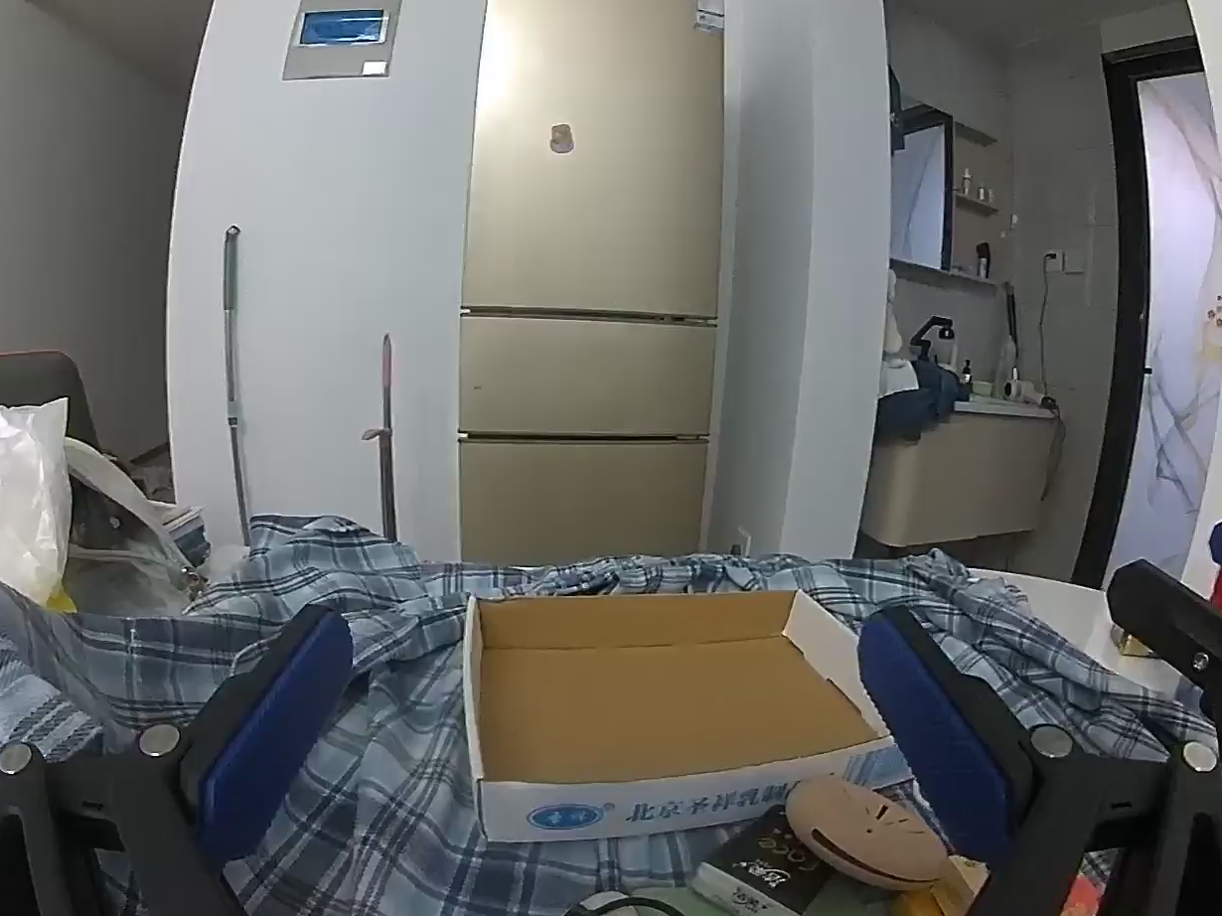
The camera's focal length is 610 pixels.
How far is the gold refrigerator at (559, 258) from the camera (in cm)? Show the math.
Real span ≈ 51.0 cm
Edge pixels: (466, 254), (718, 267)
Span in the image = sqrt((718 - 466)^2 + (267 - 254)^2) = 252 px
Depth = focal length * real span / span in the image = 610 * 51.0 / 252 = 123.5 cm
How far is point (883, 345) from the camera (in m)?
1.45
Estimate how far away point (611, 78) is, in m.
1.10
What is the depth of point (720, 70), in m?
1.14
